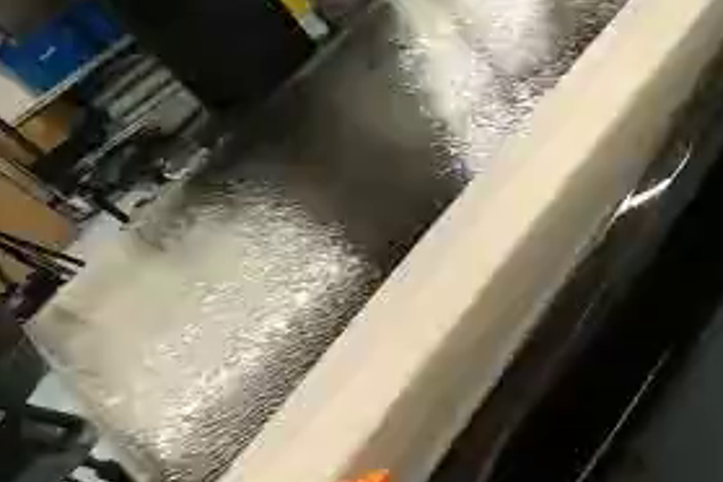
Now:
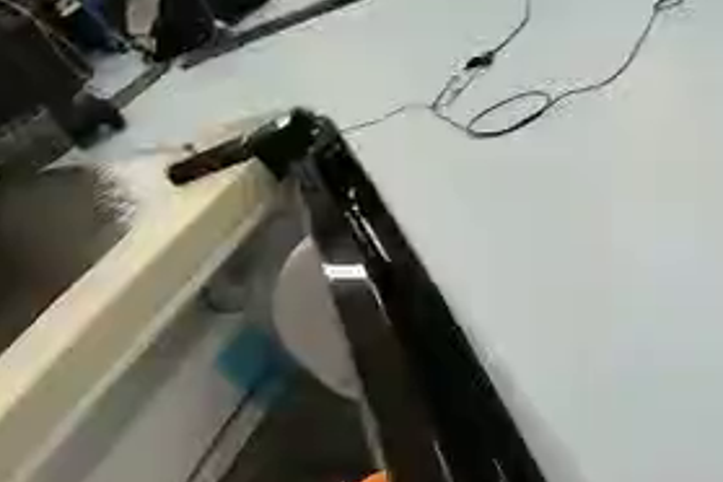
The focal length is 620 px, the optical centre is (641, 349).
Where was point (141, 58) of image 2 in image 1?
out of view
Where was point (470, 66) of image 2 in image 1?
out of view
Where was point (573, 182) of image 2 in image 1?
out of view
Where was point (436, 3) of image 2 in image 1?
out of view
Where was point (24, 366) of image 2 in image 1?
out of view
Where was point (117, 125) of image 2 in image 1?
out of view
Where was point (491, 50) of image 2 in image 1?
out of view
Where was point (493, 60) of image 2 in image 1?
out of view
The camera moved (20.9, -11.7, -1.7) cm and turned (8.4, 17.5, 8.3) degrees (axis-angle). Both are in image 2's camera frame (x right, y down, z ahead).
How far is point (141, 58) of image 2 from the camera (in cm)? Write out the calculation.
In image 1: out of view, so can't triangulate
Depth ≈ 465.2 cm
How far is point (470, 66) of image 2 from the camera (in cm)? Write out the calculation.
In image 1: out of view, so can't triangulate
Depth ≈ 270.8 cm
